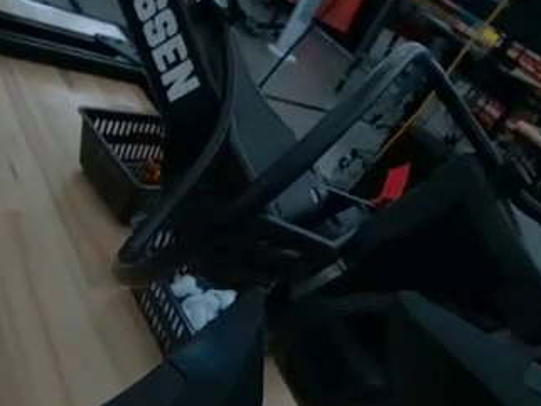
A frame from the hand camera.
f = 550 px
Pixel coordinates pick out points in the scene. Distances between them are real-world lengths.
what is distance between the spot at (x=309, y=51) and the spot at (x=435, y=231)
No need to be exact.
It comes to 509 cm.
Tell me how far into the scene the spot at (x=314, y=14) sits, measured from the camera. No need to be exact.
The camera is 445 cm from the spot at (x=314, y=14).
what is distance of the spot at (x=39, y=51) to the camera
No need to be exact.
I'd say 61 cm.
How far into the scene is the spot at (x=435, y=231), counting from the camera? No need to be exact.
Roughly 21 cm from the viewpoint.
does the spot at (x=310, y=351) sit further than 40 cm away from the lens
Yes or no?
No.
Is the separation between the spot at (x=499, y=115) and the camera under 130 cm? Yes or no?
No.
